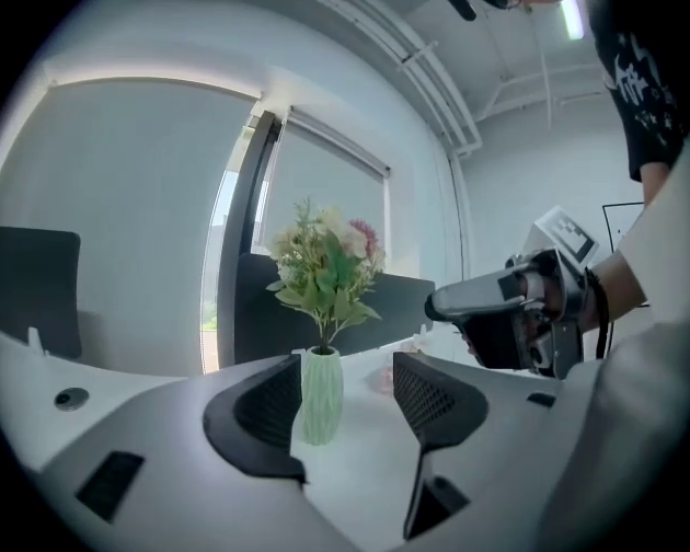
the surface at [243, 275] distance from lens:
28 cm
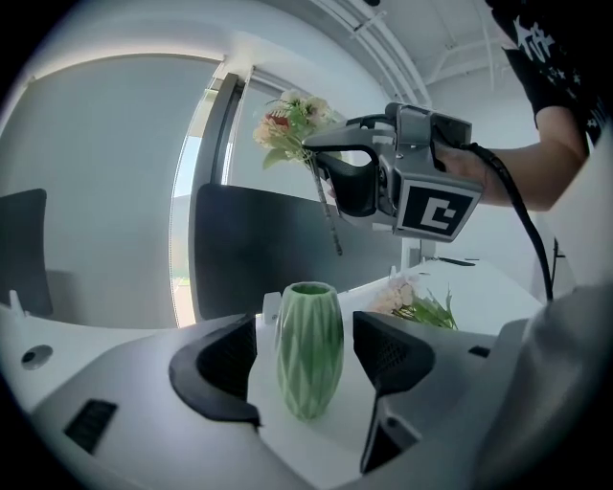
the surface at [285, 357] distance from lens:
8 cm
